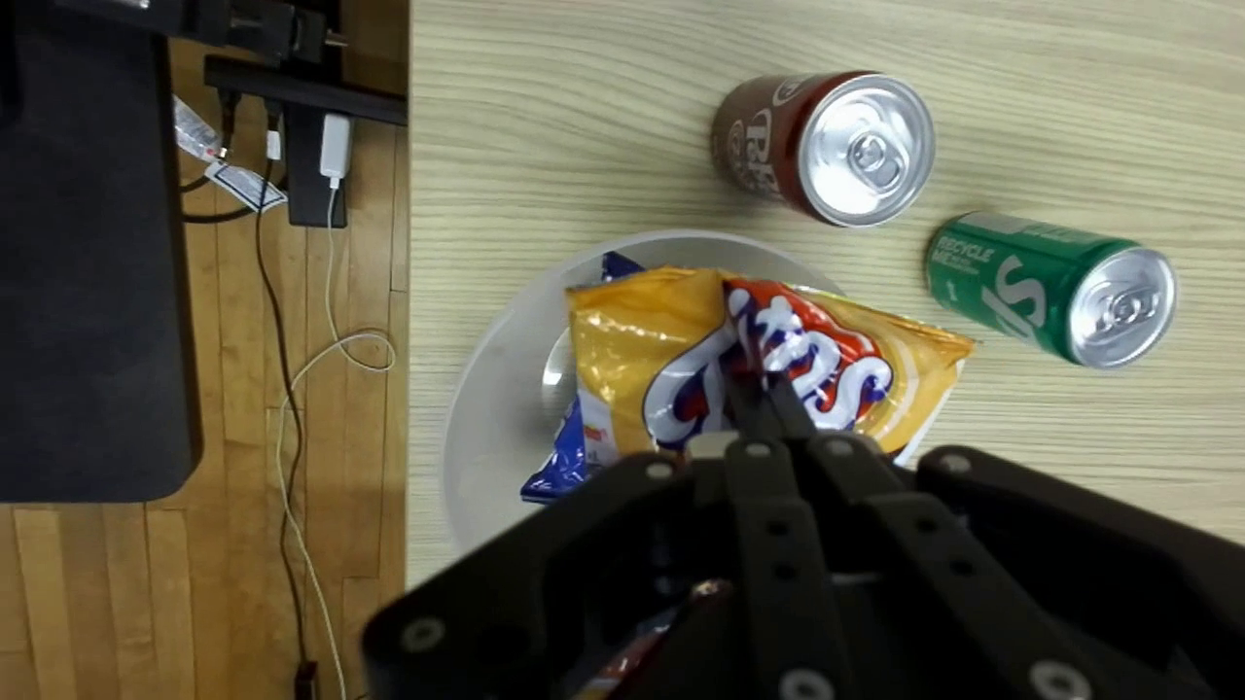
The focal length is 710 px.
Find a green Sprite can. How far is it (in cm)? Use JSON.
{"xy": [1061, 285], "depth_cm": 30.1}
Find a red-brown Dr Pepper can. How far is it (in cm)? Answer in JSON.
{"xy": [823, 137], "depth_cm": 25.2}
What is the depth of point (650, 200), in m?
0.35
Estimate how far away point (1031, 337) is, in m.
0.33
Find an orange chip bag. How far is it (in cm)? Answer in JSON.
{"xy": [672, 327], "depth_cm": 17.4}
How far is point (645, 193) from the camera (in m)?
0.35
